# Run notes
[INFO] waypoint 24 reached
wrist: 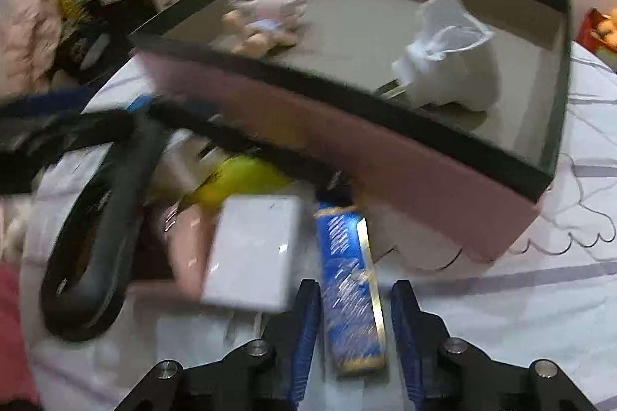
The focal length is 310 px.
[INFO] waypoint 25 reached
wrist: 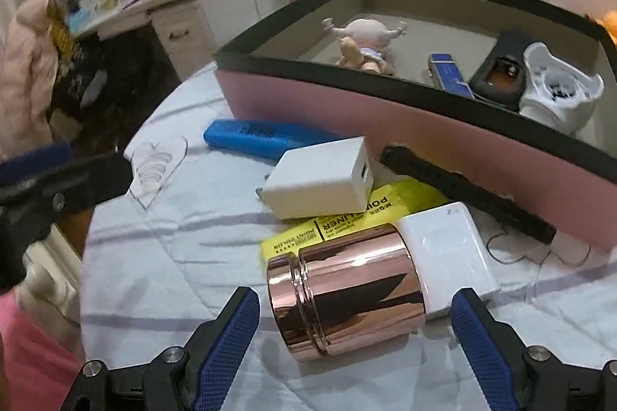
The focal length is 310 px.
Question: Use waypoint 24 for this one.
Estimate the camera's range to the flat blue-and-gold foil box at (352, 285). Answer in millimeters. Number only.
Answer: 113

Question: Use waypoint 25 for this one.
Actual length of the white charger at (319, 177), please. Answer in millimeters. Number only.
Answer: 59

